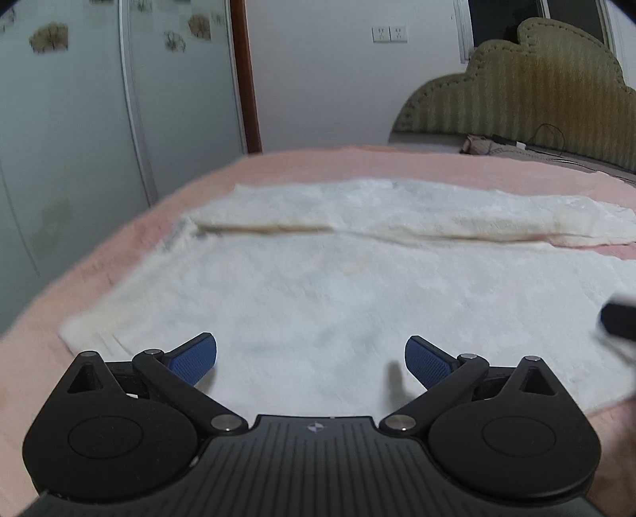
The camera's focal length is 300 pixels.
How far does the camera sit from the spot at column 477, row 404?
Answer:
6.2 cm
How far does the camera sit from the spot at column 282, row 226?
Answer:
30.4 cm
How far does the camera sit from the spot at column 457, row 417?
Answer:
5.9 cm
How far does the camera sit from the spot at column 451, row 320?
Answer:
18.1 cm
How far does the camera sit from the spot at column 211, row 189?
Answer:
56.1 cm
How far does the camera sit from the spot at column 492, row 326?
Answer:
17.1 cm
